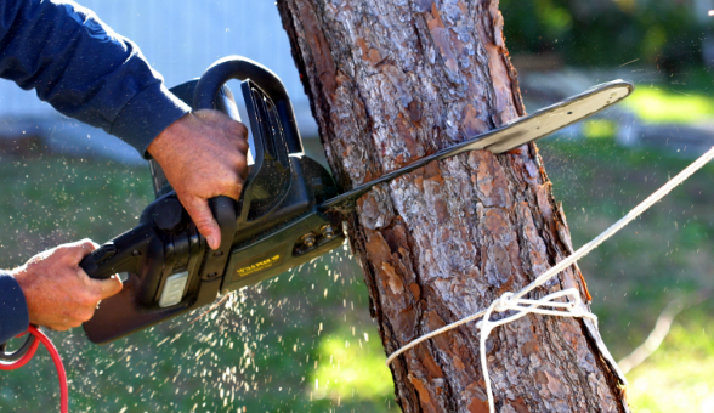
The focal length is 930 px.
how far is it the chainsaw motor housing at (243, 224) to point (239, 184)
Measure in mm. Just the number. 42
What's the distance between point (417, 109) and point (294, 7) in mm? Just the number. 161
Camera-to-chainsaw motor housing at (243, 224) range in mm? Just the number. 891
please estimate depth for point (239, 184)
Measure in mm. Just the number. 874
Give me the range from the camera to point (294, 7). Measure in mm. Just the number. 880
